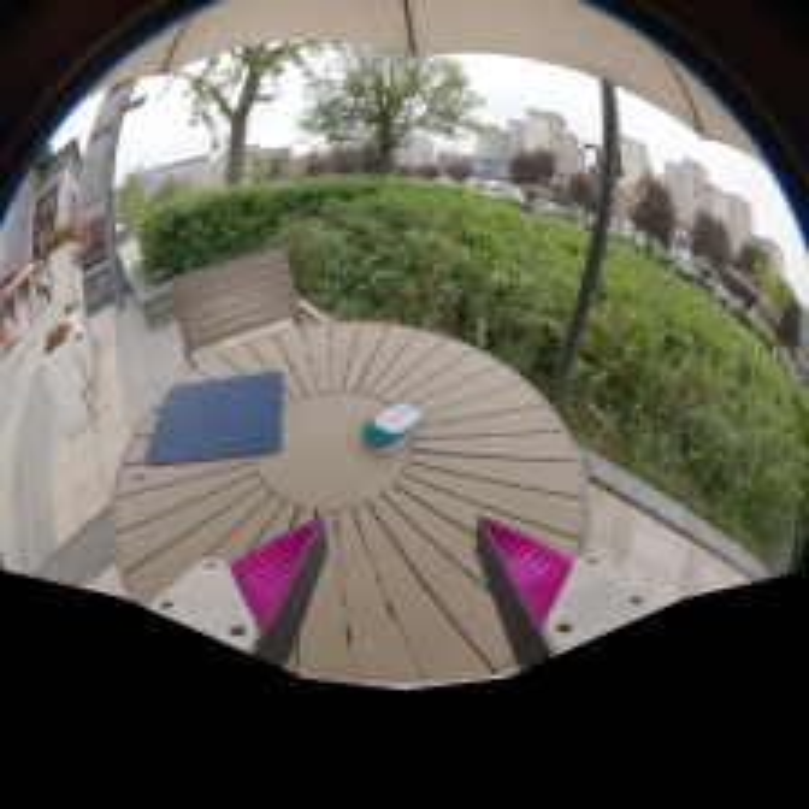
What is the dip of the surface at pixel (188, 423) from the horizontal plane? 2 deg.
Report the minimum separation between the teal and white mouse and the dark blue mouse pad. 13 centimeters.
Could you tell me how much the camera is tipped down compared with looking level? 41 deg.
